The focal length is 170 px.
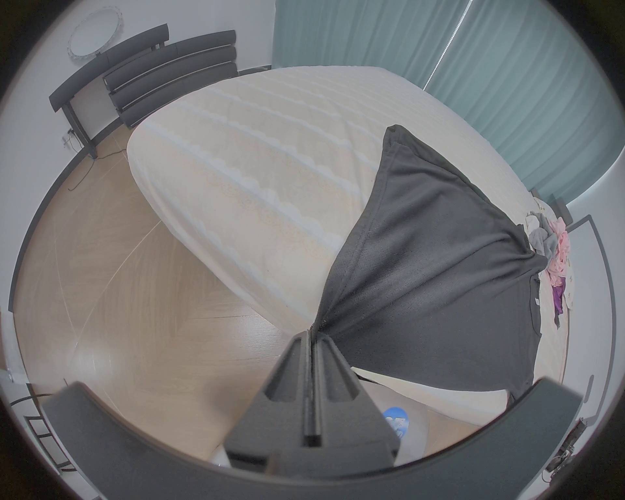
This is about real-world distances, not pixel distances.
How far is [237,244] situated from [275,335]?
446 millimetres

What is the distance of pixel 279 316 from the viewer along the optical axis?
198 mm

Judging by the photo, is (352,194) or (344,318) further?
(352,194)

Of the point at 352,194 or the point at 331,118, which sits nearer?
the point at 352,194

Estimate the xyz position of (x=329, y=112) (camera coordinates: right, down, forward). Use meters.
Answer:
(0.035, -0.265, 0.271)

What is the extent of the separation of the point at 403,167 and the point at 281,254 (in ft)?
0.77

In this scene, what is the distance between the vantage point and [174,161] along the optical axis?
0.18 metres

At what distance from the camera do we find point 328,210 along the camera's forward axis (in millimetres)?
182

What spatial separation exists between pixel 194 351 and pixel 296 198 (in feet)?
1.93

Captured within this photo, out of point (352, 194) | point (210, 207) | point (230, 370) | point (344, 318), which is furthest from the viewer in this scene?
point (230, 370)

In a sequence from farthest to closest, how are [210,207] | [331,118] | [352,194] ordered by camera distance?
[331,118] > [352,194] > [210,207]

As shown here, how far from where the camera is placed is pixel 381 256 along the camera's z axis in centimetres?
15.9

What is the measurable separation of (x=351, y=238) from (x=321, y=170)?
0.328 ft

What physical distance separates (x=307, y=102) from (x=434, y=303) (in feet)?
1.36

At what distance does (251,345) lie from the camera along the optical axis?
18.73 inches

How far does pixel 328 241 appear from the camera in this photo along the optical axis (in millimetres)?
170

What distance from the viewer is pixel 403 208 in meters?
0.18

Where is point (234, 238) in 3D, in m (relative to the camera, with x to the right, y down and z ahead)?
(-0.079, -0.011, 0.164)

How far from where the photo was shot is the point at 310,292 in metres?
0.15

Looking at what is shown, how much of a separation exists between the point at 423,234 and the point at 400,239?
41 millimetres

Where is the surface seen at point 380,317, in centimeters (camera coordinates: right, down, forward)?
(7.1, 7.0, 15.8)

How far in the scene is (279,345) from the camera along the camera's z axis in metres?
0.50

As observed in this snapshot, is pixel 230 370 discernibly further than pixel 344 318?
Yes
